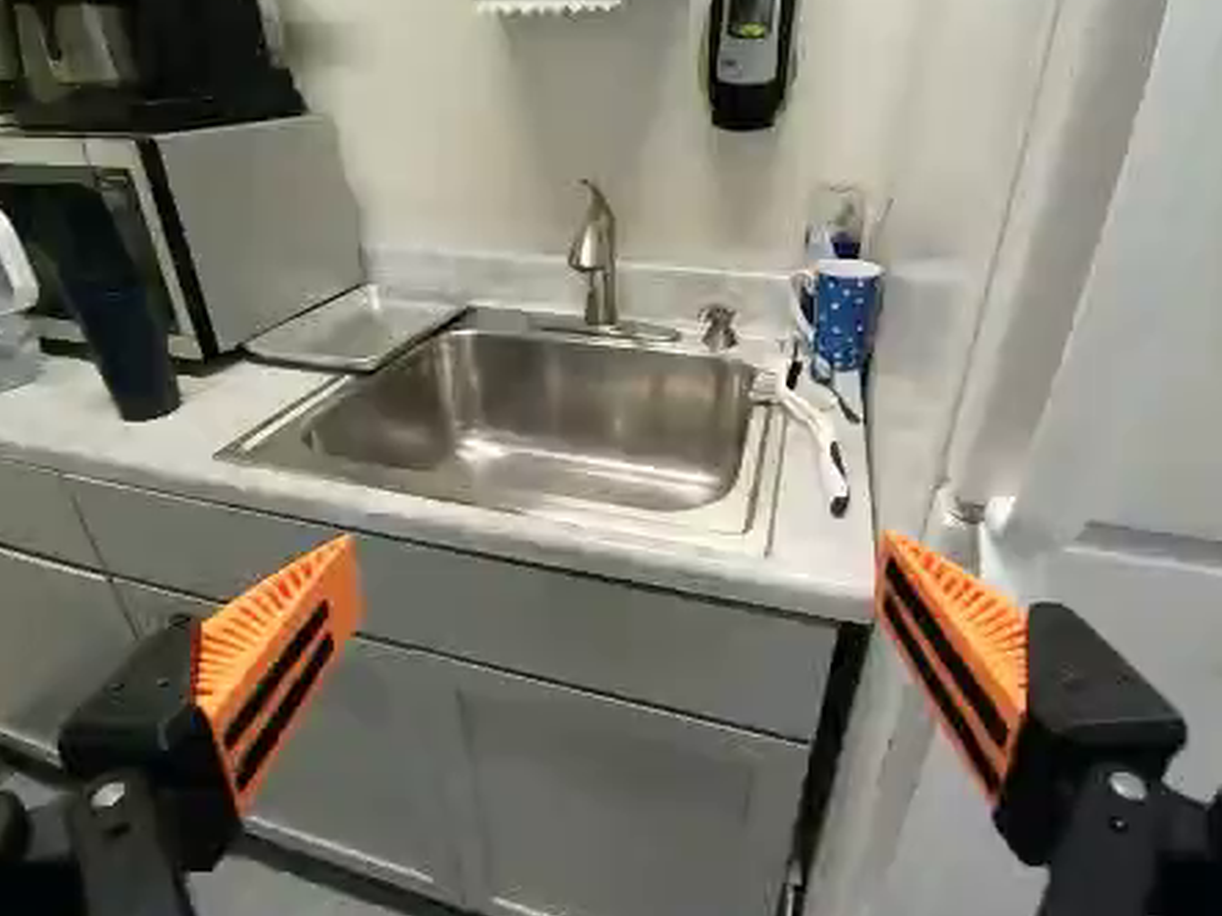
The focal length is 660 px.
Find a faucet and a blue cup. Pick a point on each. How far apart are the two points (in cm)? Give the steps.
Faucet: at (597, 238), depth ≈ 94.1 cm
Blue cup: at (848, 285), depth ≈ 84.1 cm
Difference in the image plane ≈ 33.6 cm
Depth difference = 94.1 − 84.1 = 10.0 cm
Distance = √(difference in the image plane² + depth difference²) = √(33.6² + 10.0²) = 35.1 cm
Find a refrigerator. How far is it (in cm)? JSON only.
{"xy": [1173, 368], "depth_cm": 27.4}
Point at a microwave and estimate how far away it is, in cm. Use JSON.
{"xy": [235, 222], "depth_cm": 89.1}
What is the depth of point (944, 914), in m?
0.452
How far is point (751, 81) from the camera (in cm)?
81.1
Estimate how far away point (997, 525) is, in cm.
31.1
